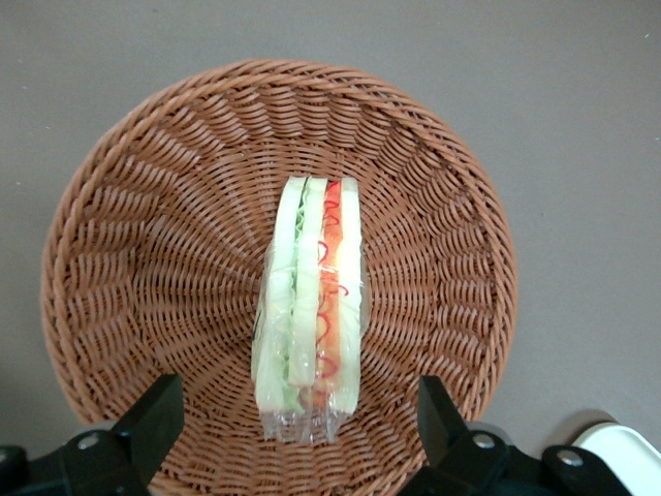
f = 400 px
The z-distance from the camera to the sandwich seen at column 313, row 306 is 202 mm.
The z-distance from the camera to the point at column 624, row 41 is 310 mm.
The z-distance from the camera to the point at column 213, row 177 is 277 mm.
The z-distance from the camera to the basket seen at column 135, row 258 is 280 mm.
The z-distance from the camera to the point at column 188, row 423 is 283 mm.
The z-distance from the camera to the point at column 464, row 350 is 275 mm.
